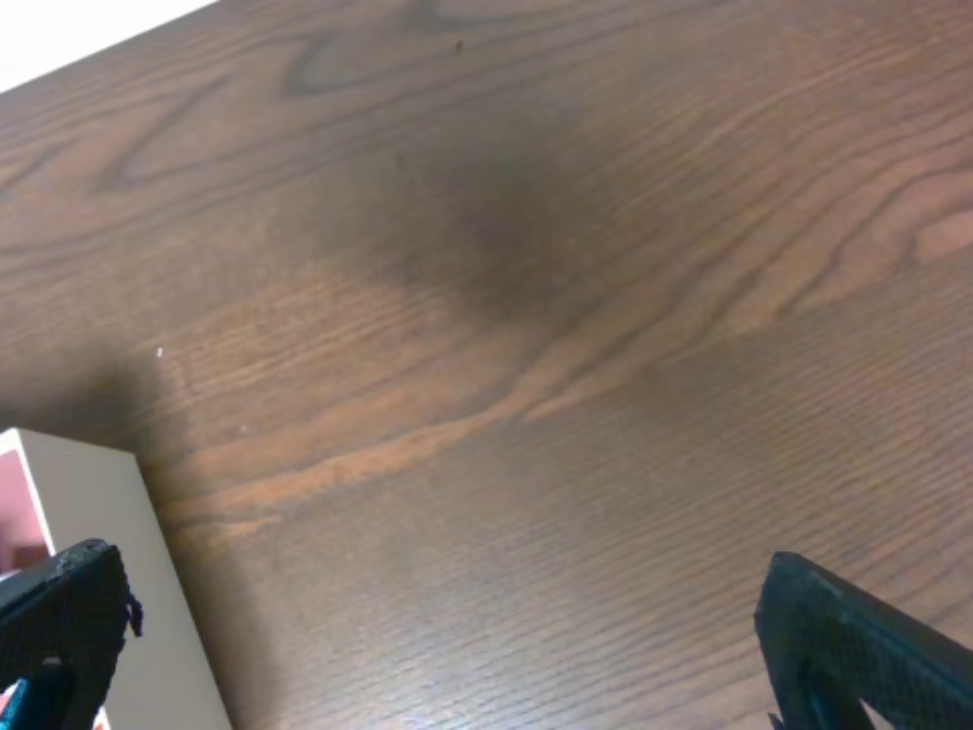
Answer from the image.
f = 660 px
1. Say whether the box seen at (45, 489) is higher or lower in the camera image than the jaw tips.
higher
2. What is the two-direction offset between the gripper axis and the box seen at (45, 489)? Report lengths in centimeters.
16.8 cm to the left, 9.5 cm down
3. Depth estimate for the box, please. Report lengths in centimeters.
28.1 cm
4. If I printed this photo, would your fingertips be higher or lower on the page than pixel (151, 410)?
lower
